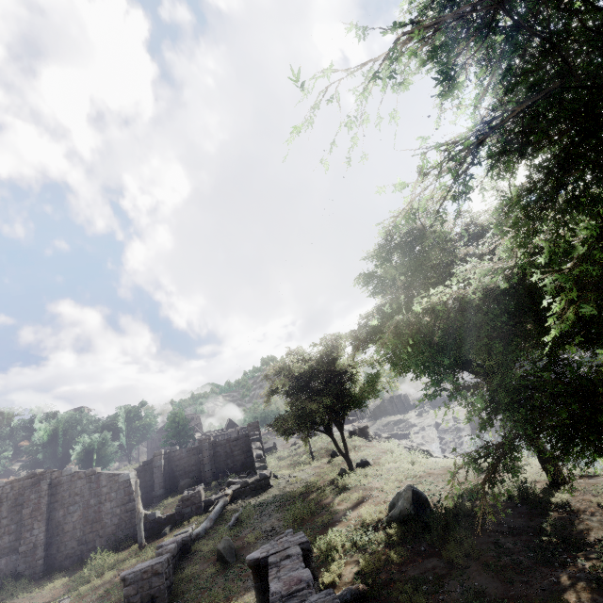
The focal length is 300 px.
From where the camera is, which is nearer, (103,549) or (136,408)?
(103,549)

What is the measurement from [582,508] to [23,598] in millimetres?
25352

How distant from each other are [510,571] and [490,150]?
9.81m

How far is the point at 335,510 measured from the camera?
14.5 m

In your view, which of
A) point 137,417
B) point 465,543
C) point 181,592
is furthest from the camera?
point 137,417

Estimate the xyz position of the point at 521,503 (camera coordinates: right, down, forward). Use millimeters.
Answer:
(7485, 6876, 10258)

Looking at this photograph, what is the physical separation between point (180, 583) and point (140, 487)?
20.3 metres

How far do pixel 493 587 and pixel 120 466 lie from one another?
9430 cm

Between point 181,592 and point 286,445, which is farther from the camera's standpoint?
point 286,445

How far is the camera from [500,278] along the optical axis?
395cm

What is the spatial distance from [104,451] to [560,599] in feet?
180

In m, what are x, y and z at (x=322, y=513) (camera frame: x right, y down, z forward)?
(1.04, 10.38, 14.80)

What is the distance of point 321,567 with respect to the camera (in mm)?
10336

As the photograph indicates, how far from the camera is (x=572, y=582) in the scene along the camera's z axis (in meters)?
6.37

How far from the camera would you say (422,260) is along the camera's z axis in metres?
13.6

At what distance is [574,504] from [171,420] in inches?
1874

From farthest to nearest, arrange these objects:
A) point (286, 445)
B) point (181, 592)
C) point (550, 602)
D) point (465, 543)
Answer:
point (286, 445) → point (181, 592) → point (465, 543) → point (550, 602)

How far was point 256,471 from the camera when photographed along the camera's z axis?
2283 centimetres

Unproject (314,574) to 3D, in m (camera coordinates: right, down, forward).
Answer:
(0.32, 6.77, 7.48)

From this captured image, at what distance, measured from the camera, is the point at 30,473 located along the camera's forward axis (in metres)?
20.3

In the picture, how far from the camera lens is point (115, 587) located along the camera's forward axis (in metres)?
13.7

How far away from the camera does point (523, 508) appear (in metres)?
10.0
